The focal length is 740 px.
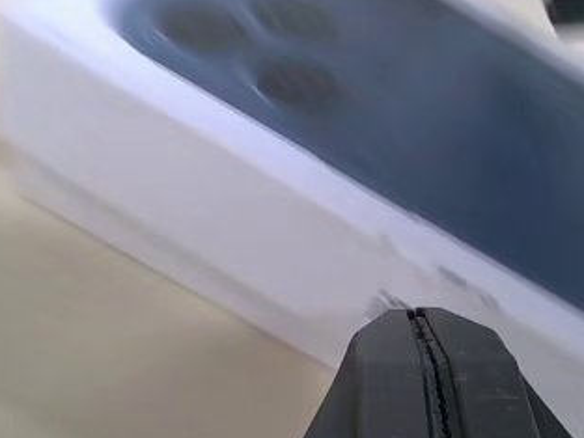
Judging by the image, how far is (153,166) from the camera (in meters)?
0.11

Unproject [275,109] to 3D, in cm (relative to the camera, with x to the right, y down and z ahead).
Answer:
(-0.2, -1.6, 11.2)

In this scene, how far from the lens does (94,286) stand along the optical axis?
128 millimetres

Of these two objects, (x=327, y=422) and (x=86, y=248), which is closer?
(x=327, y=422)

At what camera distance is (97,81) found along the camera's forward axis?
0.11 metres

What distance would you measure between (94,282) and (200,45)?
44 millimetres

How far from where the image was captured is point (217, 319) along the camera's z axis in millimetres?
129

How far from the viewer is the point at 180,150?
0.351ft

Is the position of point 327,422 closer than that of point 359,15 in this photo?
Yes

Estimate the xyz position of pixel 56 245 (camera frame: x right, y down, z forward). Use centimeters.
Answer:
(-4.1, 0.5, 13.1)

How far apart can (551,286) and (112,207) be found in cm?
7.0

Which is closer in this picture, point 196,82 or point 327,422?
point 327,422

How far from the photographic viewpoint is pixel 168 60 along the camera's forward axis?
0.11 metres

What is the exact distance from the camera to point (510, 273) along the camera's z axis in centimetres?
10.3

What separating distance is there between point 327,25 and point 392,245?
0.05 meters

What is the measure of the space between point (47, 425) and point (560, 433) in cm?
7.6

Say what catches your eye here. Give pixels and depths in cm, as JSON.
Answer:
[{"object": "white box", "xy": [198, 256], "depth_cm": 12.0}]

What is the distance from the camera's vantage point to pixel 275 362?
12.6 cm
